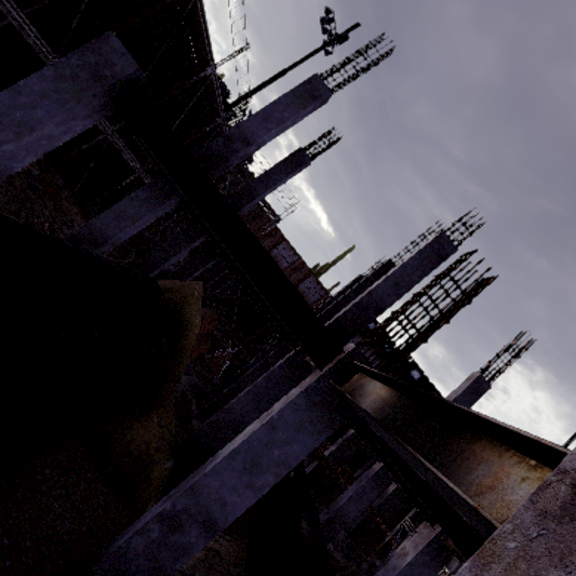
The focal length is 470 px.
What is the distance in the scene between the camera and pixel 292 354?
10759 mm

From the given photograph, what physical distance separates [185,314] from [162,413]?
2.49m

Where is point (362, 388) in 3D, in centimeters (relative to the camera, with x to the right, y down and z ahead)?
(81, 104, 506)

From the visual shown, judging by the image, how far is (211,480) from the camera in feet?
18.5

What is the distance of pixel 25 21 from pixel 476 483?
38.0ft

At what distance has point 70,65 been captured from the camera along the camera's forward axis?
5.92 metres

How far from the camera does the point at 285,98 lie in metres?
11.2

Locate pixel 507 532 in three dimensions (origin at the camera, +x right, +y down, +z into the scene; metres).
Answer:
(0.63, 0.69, 1.36)

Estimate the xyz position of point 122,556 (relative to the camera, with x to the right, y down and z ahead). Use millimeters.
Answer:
(-1700, 2797, 5567)

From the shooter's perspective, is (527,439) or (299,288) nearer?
(527,439)

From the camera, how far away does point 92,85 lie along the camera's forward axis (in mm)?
5916

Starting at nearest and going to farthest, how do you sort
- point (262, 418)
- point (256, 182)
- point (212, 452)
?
1. point (262, 418)
2. point (212, 452)
3. point (256, 182)

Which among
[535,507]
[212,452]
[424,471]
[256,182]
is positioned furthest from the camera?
[256,182]

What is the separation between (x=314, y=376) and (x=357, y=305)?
16.8 feet

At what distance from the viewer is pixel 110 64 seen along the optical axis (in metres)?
5.94

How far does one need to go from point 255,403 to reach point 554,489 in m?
9.59

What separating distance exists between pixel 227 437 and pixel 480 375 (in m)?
9.50

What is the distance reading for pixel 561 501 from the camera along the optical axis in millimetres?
1298

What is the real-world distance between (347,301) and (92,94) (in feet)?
37.1

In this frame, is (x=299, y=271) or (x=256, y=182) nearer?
(x=256, y=182)

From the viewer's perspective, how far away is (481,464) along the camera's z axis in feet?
7.44

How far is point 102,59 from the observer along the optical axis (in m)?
5.94

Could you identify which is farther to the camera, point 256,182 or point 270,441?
point 256,182
